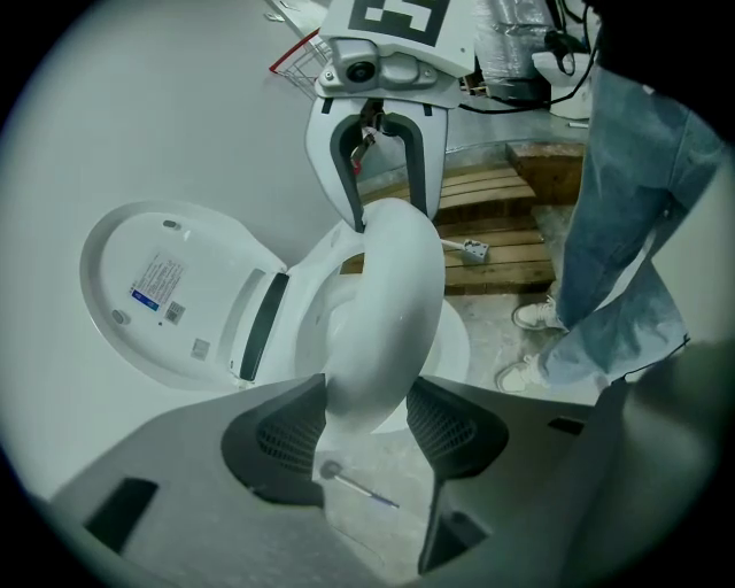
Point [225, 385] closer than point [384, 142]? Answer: Yes.
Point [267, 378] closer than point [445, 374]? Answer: No.
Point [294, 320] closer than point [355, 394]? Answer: No.
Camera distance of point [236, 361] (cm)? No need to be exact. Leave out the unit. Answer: 37
